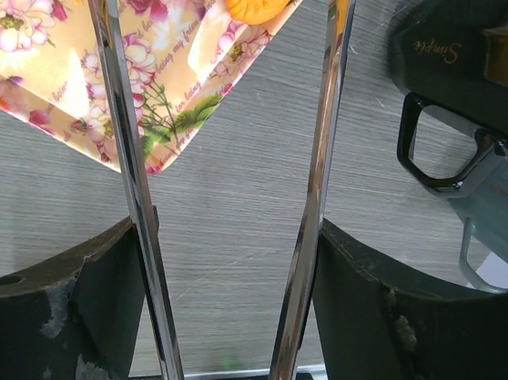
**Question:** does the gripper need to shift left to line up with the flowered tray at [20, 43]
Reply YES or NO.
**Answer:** YES.

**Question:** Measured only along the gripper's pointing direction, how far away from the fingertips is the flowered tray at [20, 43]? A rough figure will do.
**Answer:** Something like 8 cm.

